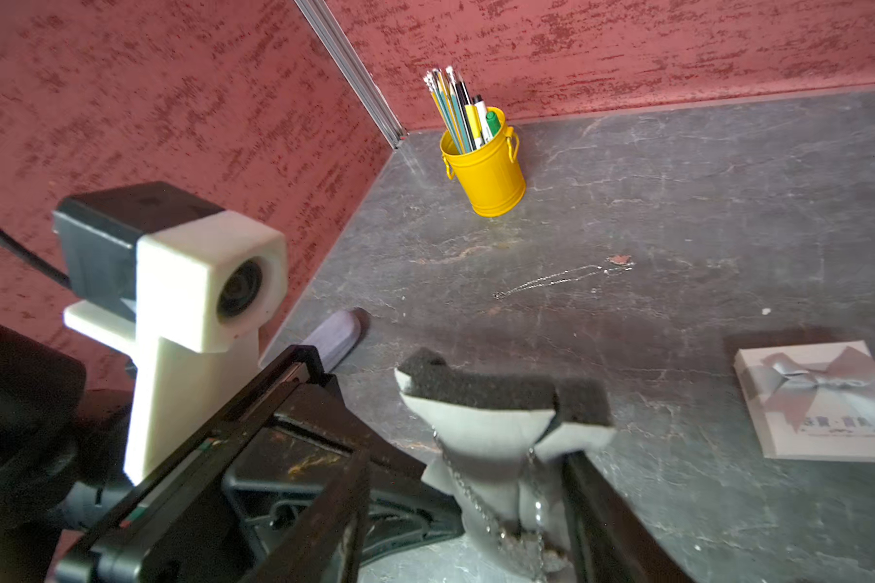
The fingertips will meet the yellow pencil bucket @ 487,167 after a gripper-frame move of 3.3 cm right, 2.3 cm up and 40.3 cm forward.
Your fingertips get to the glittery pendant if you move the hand 1.8 cm right, 2.0 cm down and 0.9 cm back.
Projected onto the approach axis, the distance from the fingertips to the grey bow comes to 12.2 cm.
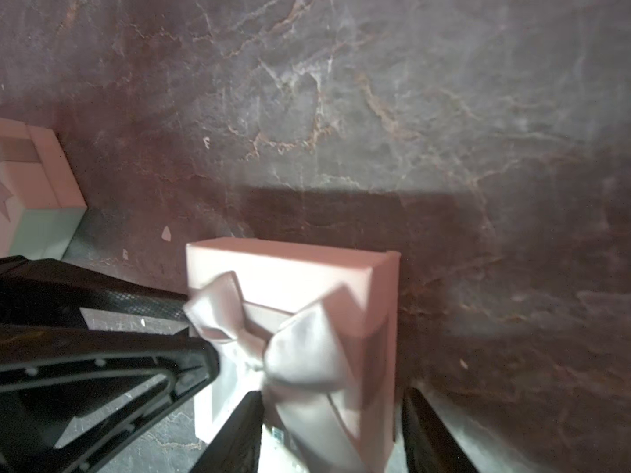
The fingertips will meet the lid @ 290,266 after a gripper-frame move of 1.1 cm left, 4.4 cm up and 1.1 cm forward.
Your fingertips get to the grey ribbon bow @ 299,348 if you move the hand 0.8 cm left, 2.6 cm up and 0.2 cm back.
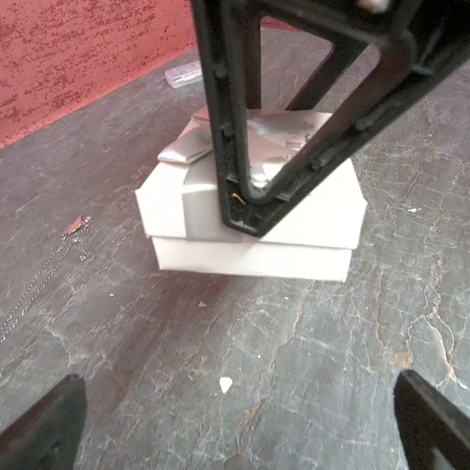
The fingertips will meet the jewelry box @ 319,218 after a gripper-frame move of 2.5 cm right, 4.1 cm up and 2.5 cm forward.
